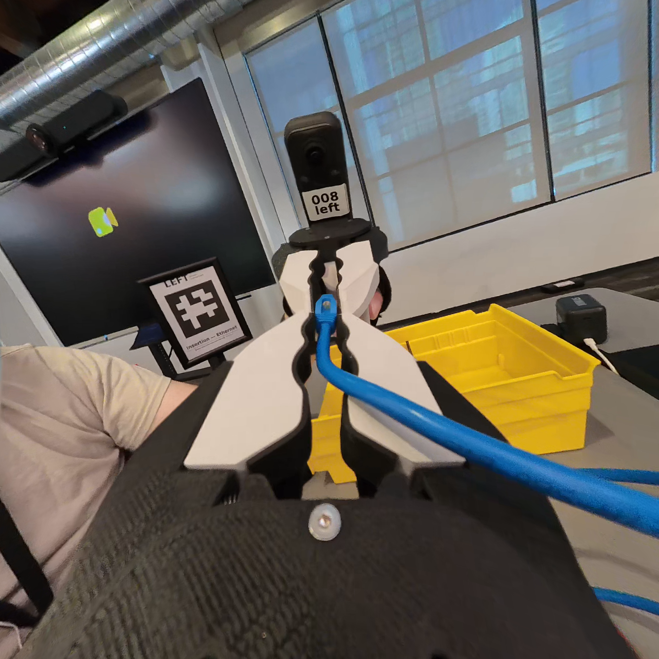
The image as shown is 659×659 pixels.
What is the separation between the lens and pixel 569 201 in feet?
7.83

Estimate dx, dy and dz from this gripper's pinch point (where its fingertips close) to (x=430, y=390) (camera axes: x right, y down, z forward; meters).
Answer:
(0.032, 0.025, -0.062)

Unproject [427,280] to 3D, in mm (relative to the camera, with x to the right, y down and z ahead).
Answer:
(988, -491, 2778)

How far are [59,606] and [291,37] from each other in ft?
11.56

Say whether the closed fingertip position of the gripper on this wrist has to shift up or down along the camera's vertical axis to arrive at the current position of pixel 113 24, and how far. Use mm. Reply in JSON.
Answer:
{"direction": "up", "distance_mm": 2020}

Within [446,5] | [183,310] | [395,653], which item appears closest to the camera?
[395,653]

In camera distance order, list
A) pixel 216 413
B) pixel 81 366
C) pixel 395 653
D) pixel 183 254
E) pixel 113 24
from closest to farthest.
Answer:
pixel 395 653 < pixel 216 413 < pixel 81 366 < pixel 183 254 < pixel 113 24

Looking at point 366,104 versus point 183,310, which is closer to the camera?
point 183,310

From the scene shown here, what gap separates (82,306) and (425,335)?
84.33 inches

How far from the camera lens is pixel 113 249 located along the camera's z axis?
1576 millimetres

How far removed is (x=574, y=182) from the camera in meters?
2.39

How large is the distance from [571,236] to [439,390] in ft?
10.81

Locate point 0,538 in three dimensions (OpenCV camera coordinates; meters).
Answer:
(-0.318, 0.202, 0.268)

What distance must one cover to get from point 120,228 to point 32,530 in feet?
5.53

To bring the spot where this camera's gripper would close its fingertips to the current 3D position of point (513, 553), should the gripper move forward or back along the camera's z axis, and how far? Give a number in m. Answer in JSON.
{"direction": "back", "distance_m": 0.099}

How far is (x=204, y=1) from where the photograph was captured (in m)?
1.80

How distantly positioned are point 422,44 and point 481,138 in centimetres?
90.0

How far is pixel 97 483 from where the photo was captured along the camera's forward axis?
35.2cm

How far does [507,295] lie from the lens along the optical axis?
106.70 inches

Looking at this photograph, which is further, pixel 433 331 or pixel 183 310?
pixel 183 310

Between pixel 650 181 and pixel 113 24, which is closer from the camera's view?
pixel 113 24

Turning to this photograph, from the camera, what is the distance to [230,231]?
1.44 m

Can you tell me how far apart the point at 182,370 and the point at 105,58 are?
2.45m

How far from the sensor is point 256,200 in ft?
8.06

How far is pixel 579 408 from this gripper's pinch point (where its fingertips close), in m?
0.27

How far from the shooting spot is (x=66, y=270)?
1.67m

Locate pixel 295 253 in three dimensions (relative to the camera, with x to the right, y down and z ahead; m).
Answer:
(-0.028, -0.061, 0.222)
